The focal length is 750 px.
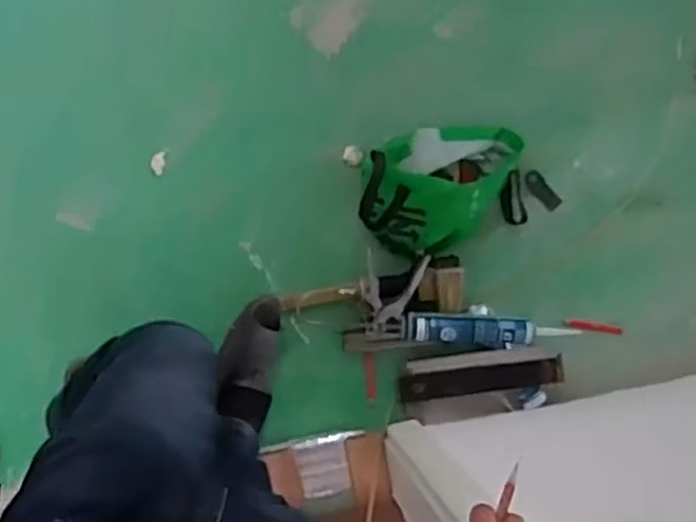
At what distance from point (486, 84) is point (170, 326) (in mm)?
993

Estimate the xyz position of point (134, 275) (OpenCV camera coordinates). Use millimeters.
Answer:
(-410, 28, 1433)

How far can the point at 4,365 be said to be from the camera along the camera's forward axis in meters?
1.38

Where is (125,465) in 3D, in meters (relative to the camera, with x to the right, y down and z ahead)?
(-0.188, 0.173, 0.630)

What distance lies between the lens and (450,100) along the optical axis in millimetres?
1588

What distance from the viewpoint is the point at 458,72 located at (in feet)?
5.19

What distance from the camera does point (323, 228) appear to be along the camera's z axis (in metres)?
1.53

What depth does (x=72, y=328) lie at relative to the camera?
1412 mm

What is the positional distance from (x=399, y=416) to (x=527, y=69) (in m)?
0.78

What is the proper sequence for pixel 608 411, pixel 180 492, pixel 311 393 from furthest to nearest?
pixel 311 393 > pixel 608 411 > pixel 180 492

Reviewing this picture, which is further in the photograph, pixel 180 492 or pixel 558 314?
pixel 558 314

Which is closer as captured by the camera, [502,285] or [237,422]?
[237,422]

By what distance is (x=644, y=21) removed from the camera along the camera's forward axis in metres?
1.58

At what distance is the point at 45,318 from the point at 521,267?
95.3cm

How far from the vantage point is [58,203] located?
1.42m

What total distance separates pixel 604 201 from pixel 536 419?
18.76 inches

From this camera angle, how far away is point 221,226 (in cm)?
145.3

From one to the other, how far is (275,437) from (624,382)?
2.489ft

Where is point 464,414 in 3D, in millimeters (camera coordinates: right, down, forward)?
(237, 312, 1512)

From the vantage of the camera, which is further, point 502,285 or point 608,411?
point 502,285

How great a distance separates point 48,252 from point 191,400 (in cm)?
78.9

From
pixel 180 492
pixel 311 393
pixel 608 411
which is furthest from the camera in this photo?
pixel 311 393

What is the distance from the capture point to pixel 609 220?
5.083 feet
